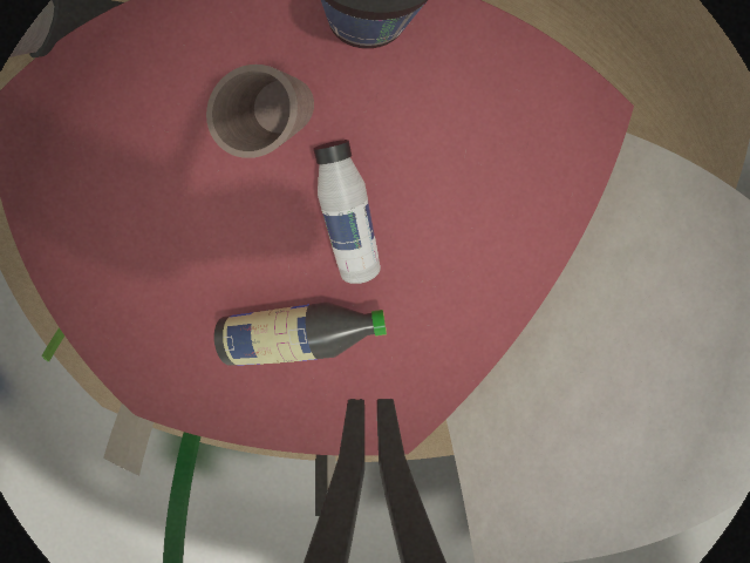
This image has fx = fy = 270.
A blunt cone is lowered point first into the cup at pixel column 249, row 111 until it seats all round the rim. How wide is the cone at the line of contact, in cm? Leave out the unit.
5.1
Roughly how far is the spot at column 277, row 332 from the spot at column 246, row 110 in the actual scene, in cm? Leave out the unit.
22.6
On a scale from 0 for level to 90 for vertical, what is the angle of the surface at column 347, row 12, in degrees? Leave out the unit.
89
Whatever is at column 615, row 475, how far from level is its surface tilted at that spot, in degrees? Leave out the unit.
90
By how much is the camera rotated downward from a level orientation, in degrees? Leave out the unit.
51
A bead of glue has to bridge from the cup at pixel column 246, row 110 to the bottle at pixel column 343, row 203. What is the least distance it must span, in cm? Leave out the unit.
1.9
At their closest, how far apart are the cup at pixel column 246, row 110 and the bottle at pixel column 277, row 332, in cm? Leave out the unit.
18.1
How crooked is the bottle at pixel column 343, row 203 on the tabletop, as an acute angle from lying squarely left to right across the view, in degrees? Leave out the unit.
81
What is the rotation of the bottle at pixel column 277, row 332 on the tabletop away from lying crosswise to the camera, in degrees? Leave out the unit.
8
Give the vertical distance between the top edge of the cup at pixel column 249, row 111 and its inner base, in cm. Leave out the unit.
7.5
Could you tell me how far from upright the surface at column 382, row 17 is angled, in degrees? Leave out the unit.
1
